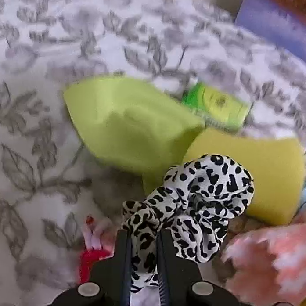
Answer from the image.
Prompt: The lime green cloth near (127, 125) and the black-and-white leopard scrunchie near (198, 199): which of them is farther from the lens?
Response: lime green cloth

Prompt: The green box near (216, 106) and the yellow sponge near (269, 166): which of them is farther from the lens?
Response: green box

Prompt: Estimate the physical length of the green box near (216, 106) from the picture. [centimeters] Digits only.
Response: 6.5

